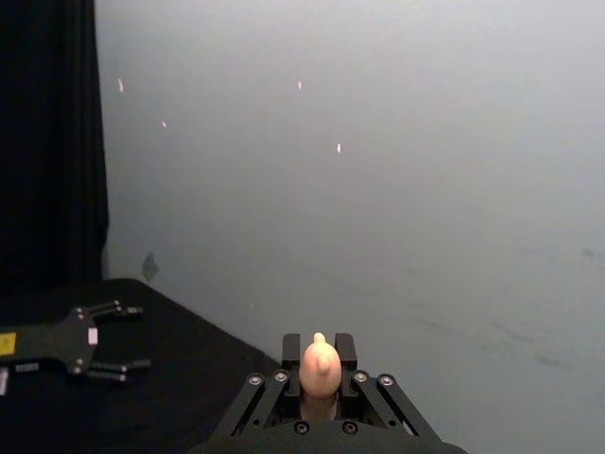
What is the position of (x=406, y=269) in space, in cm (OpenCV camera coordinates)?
(13.5, 5.3, 47.2)

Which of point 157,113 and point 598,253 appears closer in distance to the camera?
point 598,253

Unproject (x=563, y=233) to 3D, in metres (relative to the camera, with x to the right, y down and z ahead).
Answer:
(0.261, 0.006, 0.365)

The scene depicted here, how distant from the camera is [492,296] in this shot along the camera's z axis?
41.2cm

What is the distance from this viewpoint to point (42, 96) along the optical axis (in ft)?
2.825

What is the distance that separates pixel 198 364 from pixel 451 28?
58.1 centimetres

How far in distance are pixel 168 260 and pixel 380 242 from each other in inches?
20.22

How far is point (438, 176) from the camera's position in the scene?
1.429ft

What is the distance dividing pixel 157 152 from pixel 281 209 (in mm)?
367

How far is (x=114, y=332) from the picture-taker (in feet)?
2.181

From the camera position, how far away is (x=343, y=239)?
527mm

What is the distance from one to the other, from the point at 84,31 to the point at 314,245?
79.4cm

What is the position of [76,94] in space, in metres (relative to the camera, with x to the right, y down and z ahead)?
(-0.539, -0.320, 0.887)

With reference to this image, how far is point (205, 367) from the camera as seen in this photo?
58.7 centimetres

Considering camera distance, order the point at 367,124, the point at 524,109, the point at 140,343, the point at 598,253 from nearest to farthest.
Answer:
the point at 598,253 < the point at 524,109 < the point at 367,124 < the point at 140,343

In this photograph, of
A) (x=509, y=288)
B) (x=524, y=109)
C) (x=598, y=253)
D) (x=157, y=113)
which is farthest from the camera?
(x=157, y=113)

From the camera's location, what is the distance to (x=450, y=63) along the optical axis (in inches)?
16.28

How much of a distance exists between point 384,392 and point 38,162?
1019 millimetres

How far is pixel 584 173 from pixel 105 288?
0.888 meters

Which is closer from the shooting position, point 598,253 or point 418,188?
point 598,253

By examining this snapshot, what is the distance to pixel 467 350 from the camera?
43.6 centimetres

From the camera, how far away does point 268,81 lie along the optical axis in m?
0.582

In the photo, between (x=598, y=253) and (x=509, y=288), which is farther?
(x=509, y=288)
